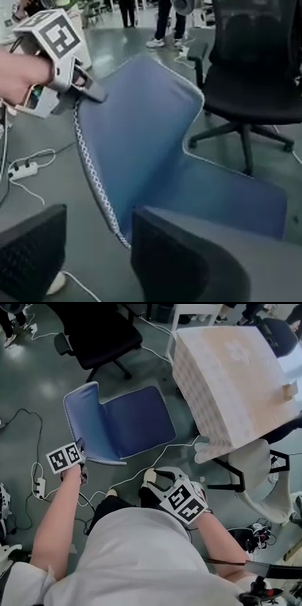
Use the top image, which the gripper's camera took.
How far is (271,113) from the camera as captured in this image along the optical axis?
0.88m

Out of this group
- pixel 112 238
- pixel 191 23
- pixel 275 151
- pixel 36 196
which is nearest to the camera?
pixel 112 238

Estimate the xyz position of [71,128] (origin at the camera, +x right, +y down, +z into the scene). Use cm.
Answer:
(-64.8, -17.6, 157.7)

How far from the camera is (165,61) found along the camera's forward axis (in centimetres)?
237.4

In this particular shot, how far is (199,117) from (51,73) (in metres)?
1.43

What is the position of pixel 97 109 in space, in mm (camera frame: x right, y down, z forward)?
(-99, -76, 362)

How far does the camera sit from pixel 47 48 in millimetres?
231

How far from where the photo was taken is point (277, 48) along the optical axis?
1.01 m

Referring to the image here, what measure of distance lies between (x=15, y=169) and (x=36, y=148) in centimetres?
26.0

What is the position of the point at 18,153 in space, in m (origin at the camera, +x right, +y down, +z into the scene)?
(-1.037, 0.058, 1.396)

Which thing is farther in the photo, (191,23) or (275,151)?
(191,23)

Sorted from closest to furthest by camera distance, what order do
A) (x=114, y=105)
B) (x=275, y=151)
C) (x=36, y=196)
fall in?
(x=114, y=105), (x=36, y=196), (x=275, y=151)

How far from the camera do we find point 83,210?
1.10 m

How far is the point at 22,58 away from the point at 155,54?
8.630 feet

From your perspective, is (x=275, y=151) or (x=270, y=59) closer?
(x=270, y=59)

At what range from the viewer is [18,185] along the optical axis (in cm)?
118.7

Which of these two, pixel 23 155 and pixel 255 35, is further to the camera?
pixel 23 155

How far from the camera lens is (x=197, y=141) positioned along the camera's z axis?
1.39 meters

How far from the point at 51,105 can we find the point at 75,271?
0.90 metres

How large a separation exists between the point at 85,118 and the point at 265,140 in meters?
1.35

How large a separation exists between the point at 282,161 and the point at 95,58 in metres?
2.64

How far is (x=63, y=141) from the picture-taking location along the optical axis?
4.827 feet

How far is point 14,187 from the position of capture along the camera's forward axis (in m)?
1.18
